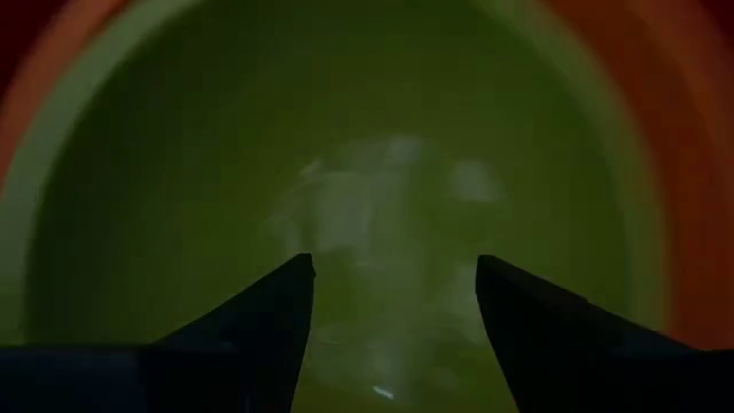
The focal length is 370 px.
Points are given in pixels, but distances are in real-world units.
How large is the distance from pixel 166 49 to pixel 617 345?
121mm

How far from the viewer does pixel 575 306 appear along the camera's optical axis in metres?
0.073

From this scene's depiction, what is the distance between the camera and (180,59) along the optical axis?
104 millimetres

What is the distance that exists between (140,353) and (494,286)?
7.8 cm

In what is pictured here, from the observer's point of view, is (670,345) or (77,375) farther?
(670,345)

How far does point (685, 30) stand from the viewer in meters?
0.121

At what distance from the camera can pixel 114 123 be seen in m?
0.099

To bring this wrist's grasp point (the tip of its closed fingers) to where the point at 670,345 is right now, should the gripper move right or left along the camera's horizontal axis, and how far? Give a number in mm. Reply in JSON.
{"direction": "right", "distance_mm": 38}

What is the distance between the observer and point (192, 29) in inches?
3.95

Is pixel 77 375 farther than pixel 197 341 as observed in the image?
No

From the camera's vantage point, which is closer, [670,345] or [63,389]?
[63,389]

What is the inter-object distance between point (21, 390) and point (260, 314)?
0.037 metres

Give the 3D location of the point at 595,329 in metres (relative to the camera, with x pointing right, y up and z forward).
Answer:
(0.039, -0.020, 0.063)

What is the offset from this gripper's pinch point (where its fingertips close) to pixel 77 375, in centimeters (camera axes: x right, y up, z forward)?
(-3.7, 0.4, -7.5)

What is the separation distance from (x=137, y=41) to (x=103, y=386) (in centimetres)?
8.8

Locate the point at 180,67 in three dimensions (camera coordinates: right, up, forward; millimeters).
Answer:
(-54, 41, 106)

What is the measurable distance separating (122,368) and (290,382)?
56 mm

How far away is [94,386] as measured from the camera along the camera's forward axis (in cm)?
3.4

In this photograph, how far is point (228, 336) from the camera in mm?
61

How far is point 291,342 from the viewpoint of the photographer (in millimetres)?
84

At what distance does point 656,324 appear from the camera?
0.131 m

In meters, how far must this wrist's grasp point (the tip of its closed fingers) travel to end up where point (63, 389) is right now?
0.084

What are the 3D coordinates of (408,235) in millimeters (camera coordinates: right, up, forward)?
(18, -11, 169)

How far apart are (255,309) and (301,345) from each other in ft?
0.082
